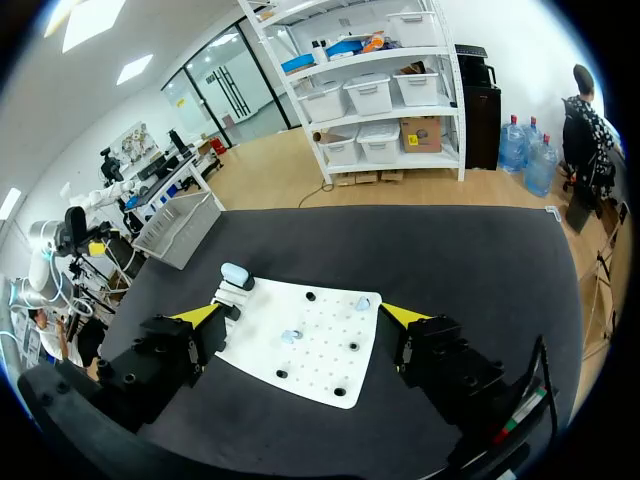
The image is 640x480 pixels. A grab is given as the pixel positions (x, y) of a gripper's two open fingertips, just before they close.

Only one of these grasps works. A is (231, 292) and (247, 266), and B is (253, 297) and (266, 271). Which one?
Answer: A

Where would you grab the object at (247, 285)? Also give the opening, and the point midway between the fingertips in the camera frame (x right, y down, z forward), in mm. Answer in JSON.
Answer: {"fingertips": [[234, 291], [246, 267]], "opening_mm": 49, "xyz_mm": [-114, 79, 344]}

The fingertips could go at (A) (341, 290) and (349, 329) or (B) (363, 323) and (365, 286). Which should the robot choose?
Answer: B

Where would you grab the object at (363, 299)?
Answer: [[363, 293], [363, 316]]

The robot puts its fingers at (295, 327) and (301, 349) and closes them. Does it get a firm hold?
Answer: Yes

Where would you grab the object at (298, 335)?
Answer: [[285, 322], [300, 360]]

